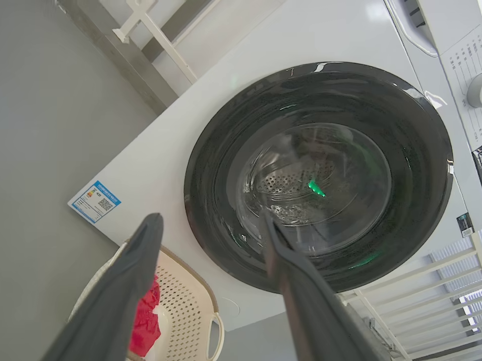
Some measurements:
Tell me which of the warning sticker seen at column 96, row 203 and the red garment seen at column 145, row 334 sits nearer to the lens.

The red garment

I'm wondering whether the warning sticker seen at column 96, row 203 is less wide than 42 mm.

Nope

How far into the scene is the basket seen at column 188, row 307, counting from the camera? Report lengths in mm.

About 612 mm

